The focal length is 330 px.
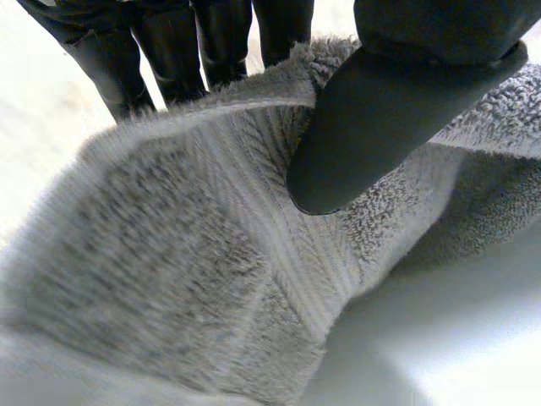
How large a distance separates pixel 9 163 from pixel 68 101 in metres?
0.13

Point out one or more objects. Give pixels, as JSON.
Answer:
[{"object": "towel", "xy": [186, 279]}]

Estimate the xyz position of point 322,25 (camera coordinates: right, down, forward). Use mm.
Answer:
(94, -330, 604)

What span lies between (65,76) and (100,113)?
0.07 m

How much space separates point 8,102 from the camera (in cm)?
49.3

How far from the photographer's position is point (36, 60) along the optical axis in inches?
19.62

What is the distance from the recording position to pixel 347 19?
616 mm

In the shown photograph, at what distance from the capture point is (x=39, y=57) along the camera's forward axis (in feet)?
1.64

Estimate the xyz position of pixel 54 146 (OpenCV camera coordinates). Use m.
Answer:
(-0.337, -0.092, 0.512)

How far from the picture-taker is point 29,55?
495 millimetres

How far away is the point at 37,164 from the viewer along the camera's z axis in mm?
508

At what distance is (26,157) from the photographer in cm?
50.3

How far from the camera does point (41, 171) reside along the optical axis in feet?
1.67
